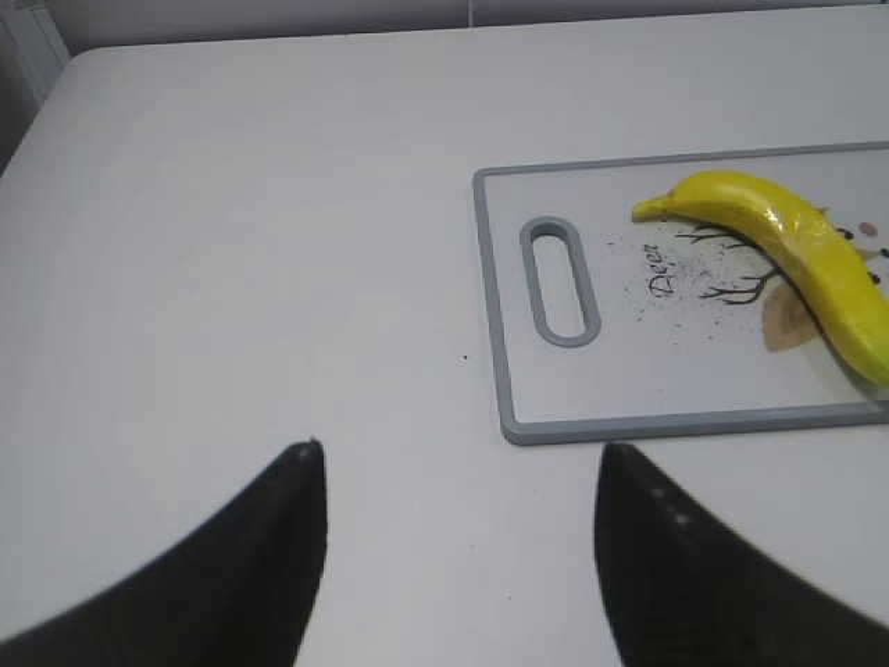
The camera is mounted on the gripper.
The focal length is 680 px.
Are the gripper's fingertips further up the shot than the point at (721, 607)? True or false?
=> True.
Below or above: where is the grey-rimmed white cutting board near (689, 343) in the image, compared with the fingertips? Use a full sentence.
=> The grey-rimmed white cutting board near (689, 343) appears above the fingertips in the image.
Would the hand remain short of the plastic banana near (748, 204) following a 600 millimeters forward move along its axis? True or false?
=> false
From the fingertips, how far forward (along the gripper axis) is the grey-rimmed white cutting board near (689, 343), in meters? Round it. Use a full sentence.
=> Looking down the gripper's axis, the fingertips are behind the grey-rimmed white cutting board near (689, 343) by 0.27 meters.
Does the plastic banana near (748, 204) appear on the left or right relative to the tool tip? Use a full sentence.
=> Relative to the end effector, the plastic banana near (748, 204) falls on the right.
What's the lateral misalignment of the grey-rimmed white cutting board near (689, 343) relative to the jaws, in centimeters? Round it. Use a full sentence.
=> To be in line with the grey-rimmed white cutting board near (689, 343), the fingertips should slide 14 centimeters right.
